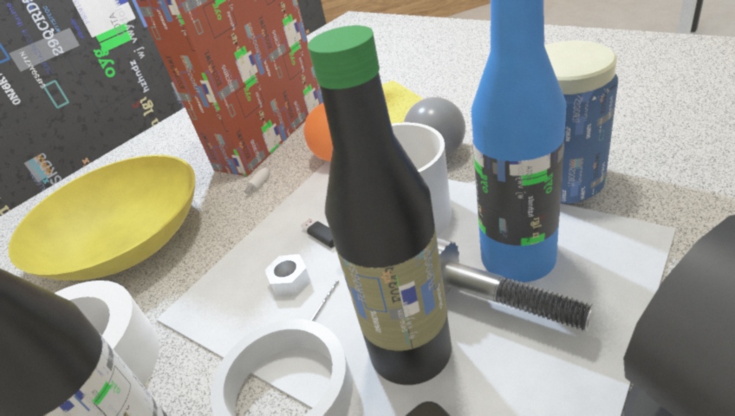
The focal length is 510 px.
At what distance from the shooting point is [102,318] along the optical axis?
427 mm

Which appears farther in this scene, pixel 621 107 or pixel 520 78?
pixel 621 107

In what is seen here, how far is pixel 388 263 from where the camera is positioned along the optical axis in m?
0.272

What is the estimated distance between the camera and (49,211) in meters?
0.548

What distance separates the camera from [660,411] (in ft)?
0.883

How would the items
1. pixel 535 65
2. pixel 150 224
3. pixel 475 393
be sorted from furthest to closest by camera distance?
pixel 150 224
pixel 475 393
pixel 535 65

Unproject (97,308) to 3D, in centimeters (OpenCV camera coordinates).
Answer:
(-22.3, 8.3, 41.8)

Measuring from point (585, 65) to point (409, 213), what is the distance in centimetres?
22.3

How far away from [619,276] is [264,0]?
18.18 inches

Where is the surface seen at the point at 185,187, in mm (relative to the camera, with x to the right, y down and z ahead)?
(-198, -22, 552)

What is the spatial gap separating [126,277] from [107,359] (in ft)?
0.800

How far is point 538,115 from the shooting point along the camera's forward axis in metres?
0.307

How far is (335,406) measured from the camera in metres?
0.323

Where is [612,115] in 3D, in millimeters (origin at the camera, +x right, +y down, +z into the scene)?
(197, -74, 409)

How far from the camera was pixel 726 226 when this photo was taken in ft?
0.700

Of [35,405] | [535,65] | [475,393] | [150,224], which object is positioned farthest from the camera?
[150,224]

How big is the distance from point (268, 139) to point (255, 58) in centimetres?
9.7

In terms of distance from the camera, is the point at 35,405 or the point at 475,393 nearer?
the point at 35,405

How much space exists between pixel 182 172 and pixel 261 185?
0.282 feet

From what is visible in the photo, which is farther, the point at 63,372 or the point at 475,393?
the point at 475,393

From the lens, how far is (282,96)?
0.629 metres

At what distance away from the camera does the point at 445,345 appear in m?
0.341

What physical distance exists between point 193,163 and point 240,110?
123 mm
